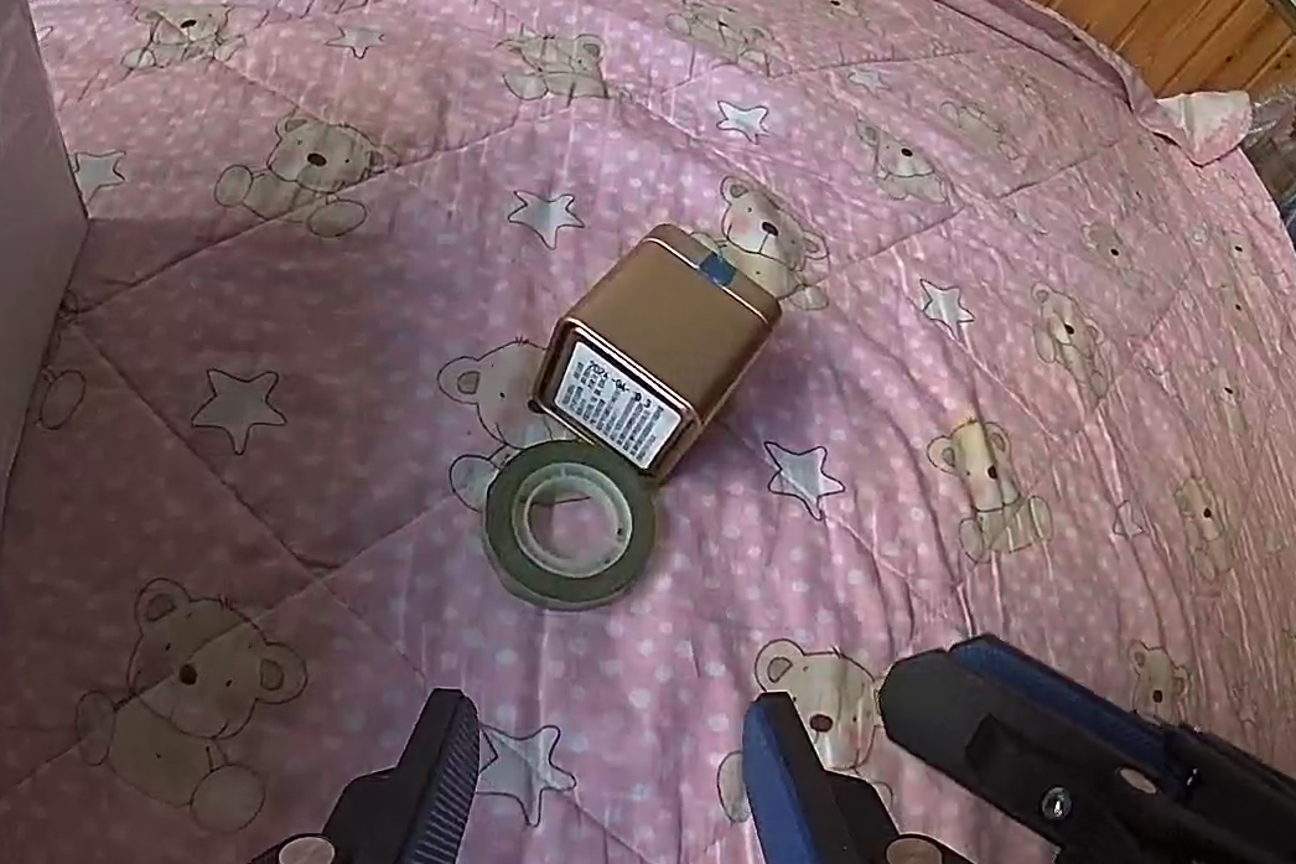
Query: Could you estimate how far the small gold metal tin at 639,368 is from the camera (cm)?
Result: about 19.2 cm
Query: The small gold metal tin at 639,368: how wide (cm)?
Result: about 4.6 cm
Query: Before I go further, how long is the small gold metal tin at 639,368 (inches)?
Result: about 2.6 in
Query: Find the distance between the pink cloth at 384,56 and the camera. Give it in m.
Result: about 0.275 m
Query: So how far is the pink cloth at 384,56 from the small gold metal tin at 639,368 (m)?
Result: about 0.208 m
